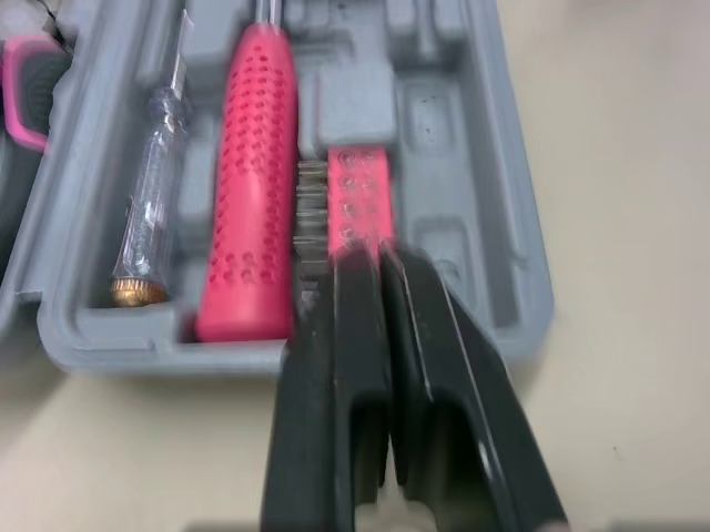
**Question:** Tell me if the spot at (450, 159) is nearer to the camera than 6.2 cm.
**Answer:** no

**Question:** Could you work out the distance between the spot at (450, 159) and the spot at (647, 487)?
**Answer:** roughly 8.8 cm

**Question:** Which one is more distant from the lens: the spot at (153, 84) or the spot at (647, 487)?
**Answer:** The spot at (153, 84), it's more distant.

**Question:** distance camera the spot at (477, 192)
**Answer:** It's about 11.5 cm away.

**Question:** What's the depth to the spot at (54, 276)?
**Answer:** Close to 10.6 cm.

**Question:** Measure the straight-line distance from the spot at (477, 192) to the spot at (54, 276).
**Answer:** ~10.8 cm

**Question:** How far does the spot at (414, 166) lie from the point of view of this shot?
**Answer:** Somewhere near 12.3 cm.

